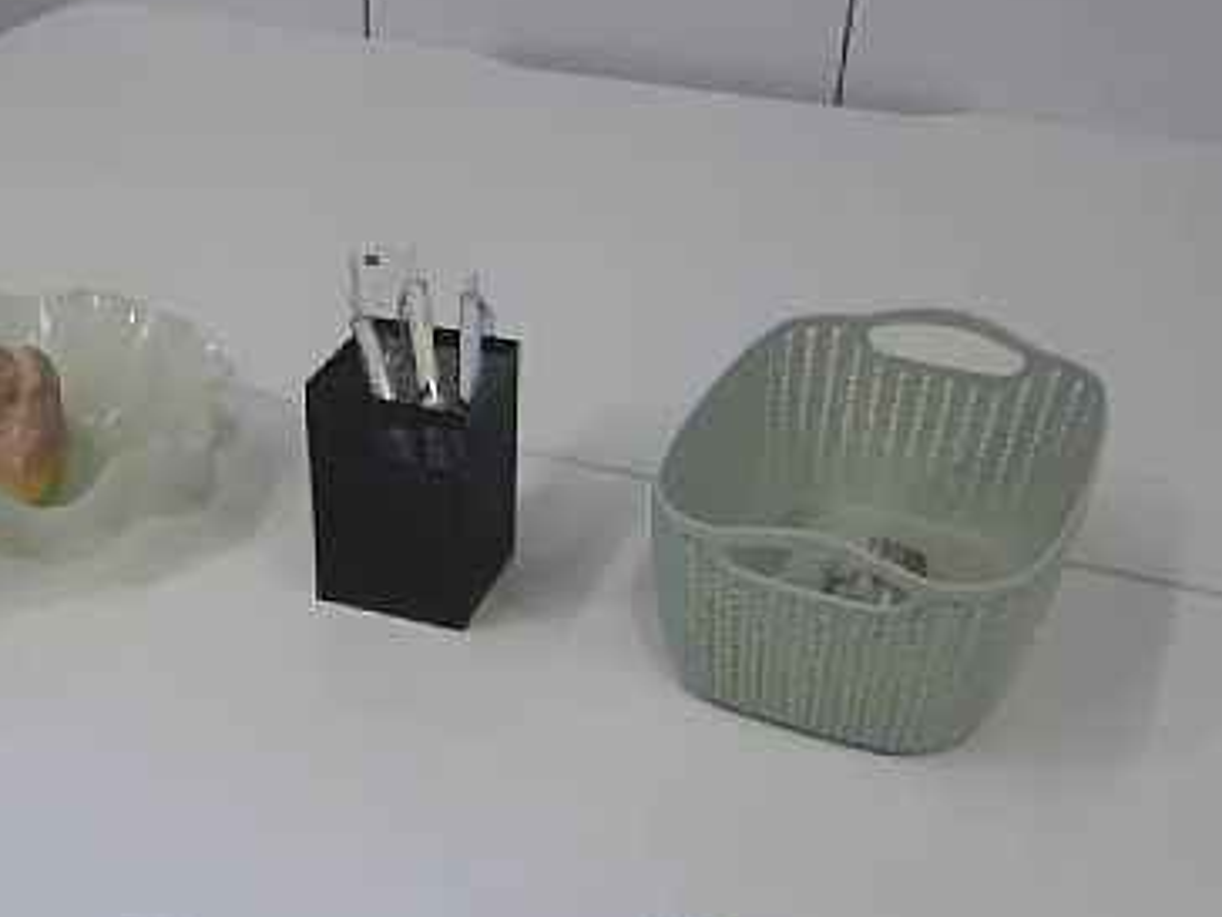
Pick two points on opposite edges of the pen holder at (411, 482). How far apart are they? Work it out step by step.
Physical size: about 9.0 cm
Opposite edges: (313, 482), (515, 482)
Size in pixels = 515 - 313 = 202 px
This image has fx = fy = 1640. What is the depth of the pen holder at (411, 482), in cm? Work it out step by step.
Distance = focal length * physical size / size in pixels = 1640 * 9.0 / 202 = 73.1 cm
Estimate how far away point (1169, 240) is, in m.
1.041
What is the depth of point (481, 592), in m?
0.732
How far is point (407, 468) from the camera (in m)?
0.681
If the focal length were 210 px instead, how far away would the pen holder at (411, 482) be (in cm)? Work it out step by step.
Distance = focal length * physical size / size in pixels = 210 * 9.0 / 202 = 9.4 cm
